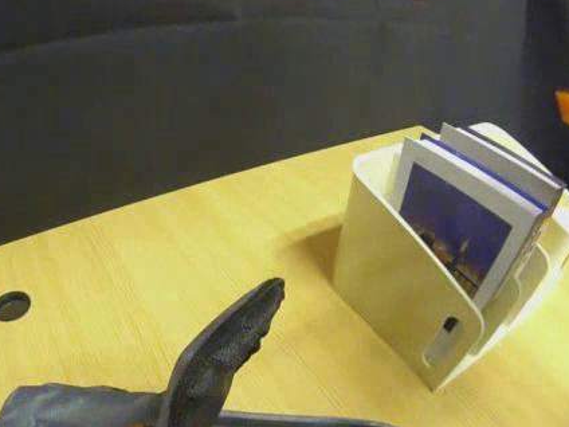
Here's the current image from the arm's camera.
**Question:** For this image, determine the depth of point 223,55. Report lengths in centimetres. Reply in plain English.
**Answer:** From the viewpoint of this photo, point 223,55 is 62.7 centimetres away.

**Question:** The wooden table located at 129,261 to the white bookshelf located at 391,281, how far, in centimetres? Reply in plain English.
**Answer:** A straight line from the wooden table located at 129,261 to the white bookshelf located at 391,281 would be 36.8 centimetres long.

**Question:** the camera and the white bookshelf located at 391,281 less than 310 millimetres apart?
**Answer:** no

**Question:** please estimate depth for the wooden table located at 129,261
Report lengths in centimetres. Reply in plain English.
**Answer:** The camera is separated from the wooden table located at 129,261 by 59.3 centimetres.

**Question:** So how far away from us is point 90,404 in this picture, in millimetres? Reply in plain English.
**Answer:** From the lens, point 90,404 is about 348 millimetres away.

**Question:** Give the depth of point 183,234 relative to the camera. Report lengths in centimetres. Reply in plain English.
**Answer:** In camera coordinates, point 183,234 has a depth of 65.9 centimetres.

